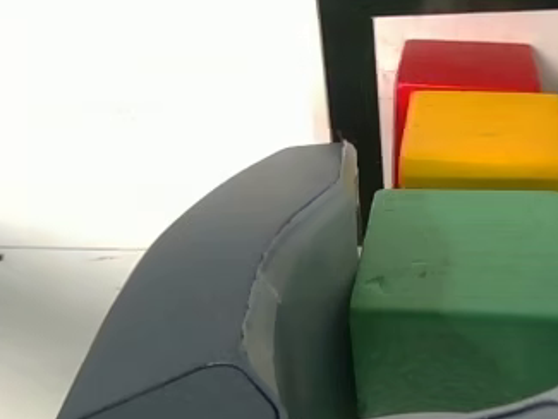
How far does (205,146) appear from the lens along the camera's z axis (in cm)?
25.4

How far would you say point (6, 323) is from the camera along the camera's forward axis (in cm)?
33.0

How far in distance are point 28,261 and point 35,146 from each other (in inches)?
2.33

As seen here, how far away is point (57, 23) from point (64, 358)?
0.166 meters

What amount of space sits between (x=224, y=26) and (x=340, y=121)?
0.051m

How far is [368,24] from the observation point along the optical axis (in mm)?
216

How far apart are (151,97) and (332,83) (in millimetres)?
67

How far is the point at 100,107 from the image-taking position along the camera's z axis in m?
0.256

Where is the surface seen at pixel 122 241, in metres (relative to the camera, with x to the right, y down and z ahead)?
(-0.064, 0.013, 0.287)

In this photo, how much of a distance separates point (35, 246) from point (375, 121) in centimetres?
16.0

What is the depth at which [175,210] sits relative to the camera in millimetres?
273

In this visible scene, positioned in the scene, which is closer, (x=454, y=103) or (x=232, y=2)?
(x=454, y=103)

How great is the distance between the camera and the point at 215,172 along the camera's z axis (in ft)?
0.851

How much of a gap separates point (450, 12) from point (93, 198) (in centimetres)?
15.7

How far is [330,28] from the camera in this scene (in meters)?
0.220

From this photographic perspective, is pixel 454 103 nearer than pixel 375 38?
Yes

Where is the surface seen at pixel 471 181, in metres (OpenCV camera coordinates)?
(0.042, -0.006, 0.143)

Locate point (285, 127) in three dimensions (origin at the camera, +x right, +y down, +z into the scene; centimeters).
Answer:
(0.3, -2.9, 24.2)

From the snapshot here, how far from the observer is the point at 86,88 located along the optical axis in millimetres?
253

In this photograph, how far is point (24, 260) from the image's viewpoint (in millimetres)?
306

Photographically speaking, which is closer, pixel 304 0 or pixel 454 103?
pixel 454 103
